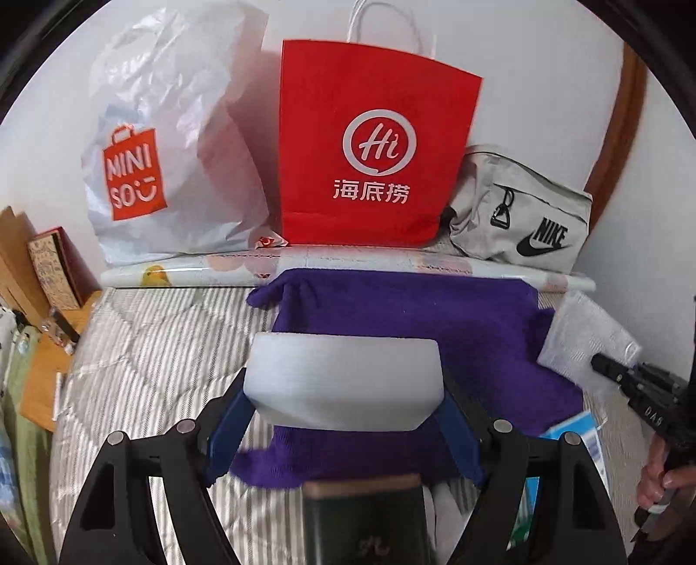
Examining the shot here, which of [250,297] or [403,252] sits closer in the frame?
[250,297]

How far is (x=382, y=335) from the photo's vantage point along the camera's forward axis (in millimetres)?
282

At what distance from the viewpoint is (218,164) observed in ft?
0.74

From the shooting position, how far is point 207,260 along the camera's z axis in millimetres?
278

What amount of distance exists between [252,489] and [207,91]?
358 mm

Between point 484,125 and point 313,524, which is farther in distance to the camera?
point 484,125

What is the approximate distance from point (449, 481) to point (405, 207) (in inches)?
12.70

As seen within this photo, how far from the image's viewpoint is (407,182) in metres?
0.30

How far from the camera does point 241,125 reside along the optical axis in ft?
0.78

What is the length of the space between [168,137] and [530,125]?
0.57m

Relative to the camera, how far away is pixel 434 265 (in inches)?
12.57

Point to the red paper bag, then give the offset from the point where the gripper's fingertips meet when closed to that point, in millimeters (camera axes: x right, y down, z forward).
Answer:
[374, 144], offset (35, -212, 132)

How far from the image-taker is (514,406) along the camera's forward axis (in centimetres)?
23.1

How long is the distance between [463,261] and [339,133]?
0.23 m

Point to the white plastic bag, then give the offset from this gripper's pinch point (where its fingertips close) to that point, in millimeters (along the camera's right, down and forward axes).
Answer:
(174,144), offset (-157, -182, 49)

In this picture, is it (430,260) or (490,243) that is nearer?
(430,260)

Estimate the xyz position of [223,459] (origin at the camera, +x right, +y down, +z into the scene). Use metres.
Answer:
(-0.038, 0.050, 0.068)

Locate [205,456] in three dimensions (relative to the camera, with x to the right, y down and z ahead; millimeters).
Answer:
(-40, 46, 61)

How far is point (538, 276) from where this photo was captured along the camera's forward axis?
35.3cm
